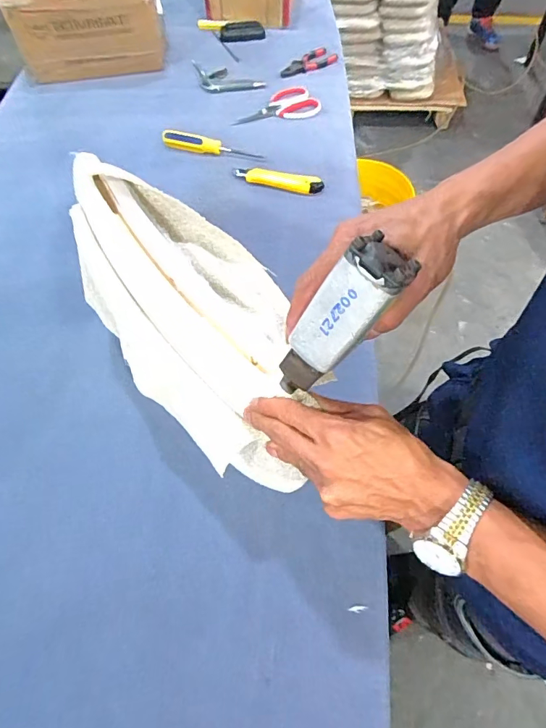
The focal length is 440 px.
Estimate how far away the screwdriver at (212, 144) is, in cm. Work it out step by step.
Edge pixels: (161, 137), (263, 157)
Physical span across the line of sight ≈ 19.8 cm
Span in the image = √((263 − 161)² + (157 − 137)²) = 104 px
Distance from the camera = focal length × physical span / span in the image = 440 × 19.8 / 104 = 83.8 cm
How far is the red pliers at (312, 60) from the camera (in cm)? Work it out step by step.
Edge pixels: (280, 75), (338, 55)
Physical span across the line of sight ≈ 14.3 cm
Span in the image = √((338 − 280)² + (75 − 55)²) = 61 px
Distance from the camera = focal length × physical span / span in the image = 440 × 14.3 / 61 = 103.1 cm
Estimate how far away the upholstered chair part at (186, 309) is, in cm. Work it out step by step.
Edge pixels: (74, 155), (301, 487)
Physical span across the line of sight ≈ 40.9 cm
Span in the image = √((301 − 74)² + (487 − 155)²) = 402 px
Distance from the camera = focal length × physical span / span in the image = 440 × 40.9 / 402 = 44.8 cm
